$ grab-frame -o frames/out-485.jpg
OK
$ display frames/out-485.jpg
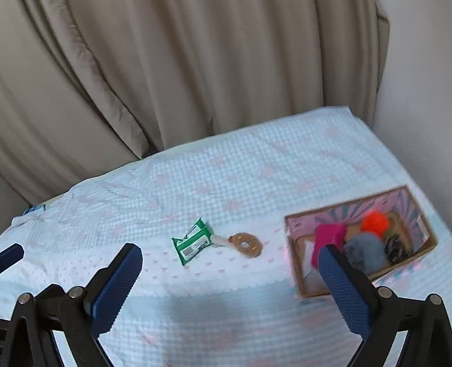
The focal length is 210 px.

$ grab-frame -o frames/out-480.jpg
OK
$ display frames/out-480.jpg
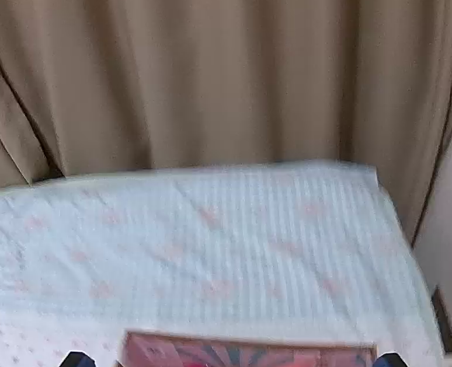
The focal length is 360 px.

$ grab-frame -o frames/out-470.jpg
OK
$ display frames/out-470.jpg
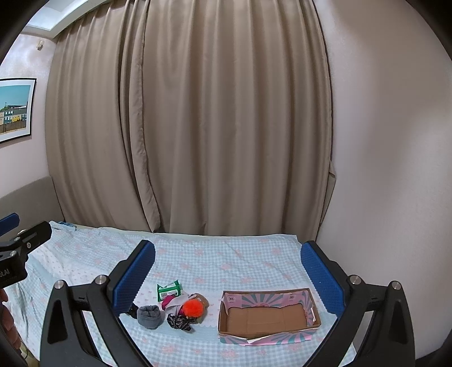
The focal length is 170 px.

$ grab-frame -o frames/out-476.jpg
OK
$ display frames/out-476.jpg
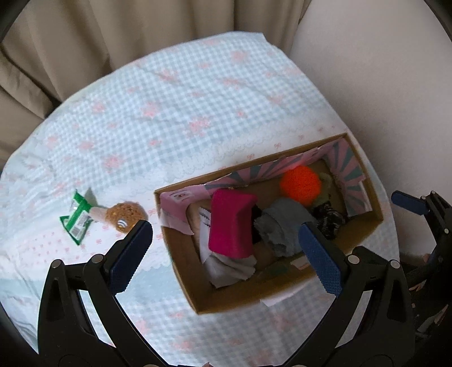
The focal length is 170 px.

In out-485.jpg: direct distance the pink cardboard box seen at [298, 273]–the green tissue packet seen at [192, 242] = 257 mm
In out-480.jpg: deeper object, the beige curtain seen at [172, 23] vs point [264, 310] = the beige curtain seen at [172, 23]
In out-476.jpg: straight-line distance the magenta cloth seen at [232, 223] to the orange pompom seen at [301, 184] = 117 mm
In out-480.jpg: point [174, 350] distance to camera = 394 mm
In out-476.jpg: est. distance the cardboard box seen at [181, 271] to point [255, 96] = 363 mm
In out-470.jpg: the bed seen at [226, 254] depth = 782 mm
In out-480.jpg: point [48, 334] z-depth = 504 mm
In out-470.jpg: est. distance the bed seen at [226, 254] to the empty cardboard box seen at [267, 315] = 363 mm
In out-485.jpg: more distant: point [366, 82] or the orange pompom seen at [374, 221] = point [366, 82]
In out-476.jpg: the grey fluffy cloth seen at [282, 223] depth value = 222 mm
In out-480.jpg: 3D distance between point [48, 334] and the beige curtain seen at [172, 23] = 630 mm
